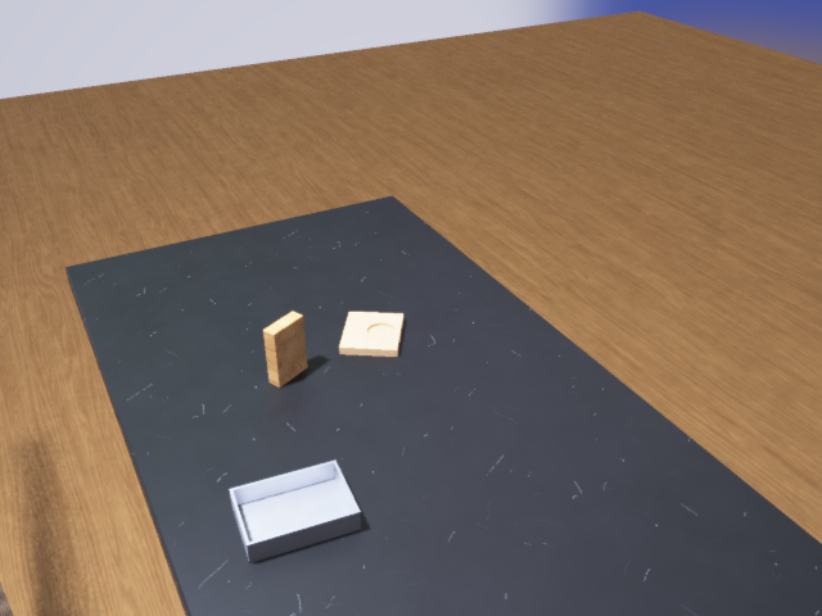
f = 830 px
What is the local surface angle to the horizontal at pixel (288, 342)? Approx. 90 degrees.
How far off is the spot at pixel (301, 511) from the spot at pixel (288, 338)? Approx. 21 cm.
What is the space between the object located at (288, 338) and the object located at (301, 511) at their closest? Approx. 16 cm.
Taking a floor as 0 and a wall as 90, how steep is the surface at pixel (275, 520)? Approx. 0 degrees.
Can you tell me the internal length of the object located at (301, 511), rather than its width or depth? Approx. 9 cm.
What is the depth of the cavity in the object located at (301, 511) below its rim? Approx. 2 cm.
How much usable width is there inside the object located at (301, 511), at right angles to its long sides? Approx. 7 cm.
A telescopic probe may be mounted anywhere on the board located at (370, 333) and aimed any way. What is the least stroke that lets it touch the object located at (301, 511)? Approx. 20 cm.
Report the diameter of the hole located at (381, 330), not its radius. Approx. 3 cm.
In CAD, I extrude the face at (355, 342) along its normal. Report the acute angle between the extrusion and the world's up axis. Approx. 2 degrees.
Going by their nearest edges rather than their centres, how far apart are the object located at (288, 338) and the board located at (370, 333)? Approx. 4 cm.
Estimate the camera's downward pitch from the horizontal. Approx. 32 degrees.
